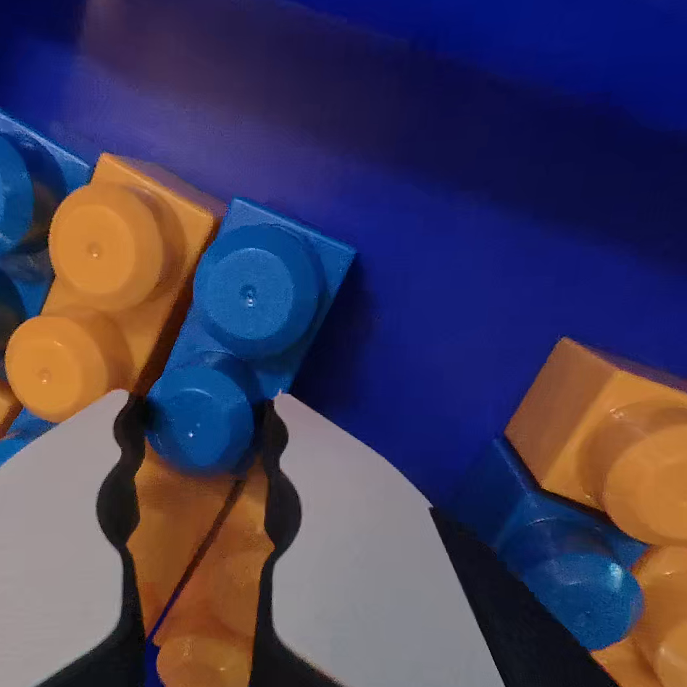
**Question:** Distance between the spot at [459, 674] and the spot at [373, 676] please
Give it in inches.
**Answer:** 0.4 inches

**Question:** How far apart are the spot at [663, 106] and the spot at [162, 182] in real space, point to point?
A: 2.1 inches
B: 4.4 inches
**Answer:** B

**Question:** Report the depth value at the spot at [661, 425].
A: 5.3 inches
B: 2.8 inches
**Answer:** A

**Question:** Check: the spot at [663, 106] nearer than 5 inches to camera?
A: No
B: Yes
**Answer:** A

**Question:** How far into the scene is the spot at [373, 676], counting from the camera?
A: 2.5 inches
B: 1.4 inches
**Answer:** A

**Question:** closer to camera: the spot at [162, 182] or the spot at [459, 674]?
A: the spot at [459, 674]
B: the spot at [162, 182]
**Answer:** A

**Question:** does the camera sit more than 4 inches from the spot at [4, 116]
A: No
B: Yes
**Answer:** B

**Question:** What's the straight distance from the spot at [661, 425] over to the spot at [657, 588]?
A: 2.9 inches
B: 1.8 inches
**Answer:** B

